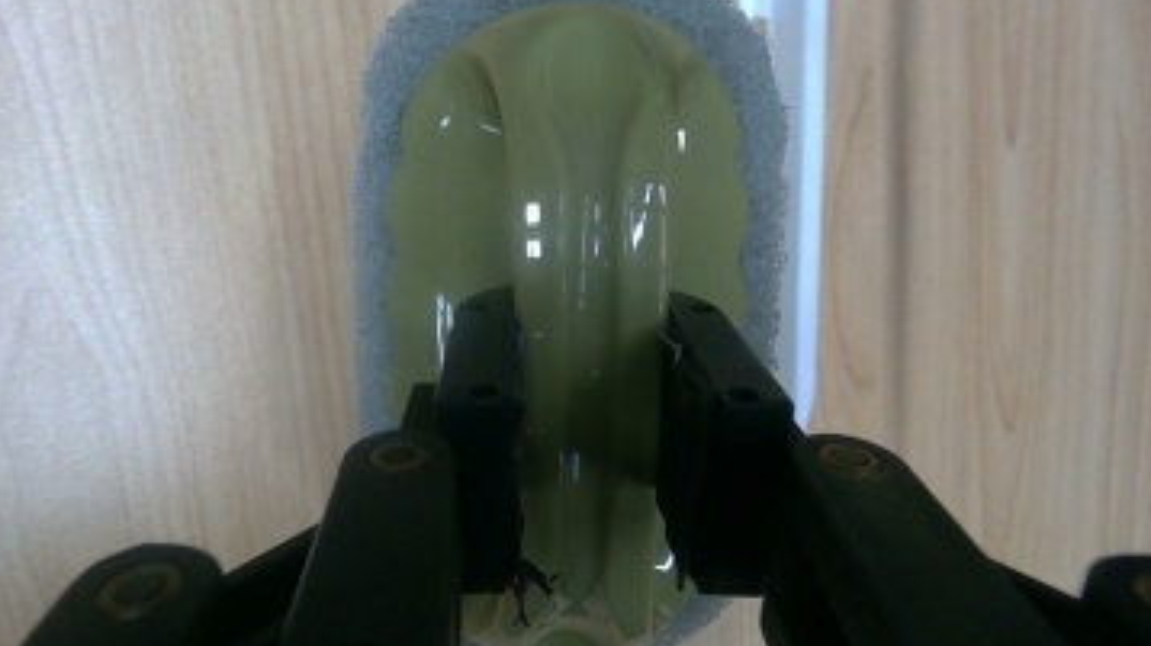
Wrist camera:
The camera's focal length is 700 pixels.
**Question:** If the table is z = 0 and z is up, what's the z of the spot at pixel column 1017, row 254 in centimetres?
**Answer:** 0.0 centimeters

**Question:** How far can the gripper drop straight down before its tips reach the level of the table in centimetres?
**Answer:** 7.3 centimeters

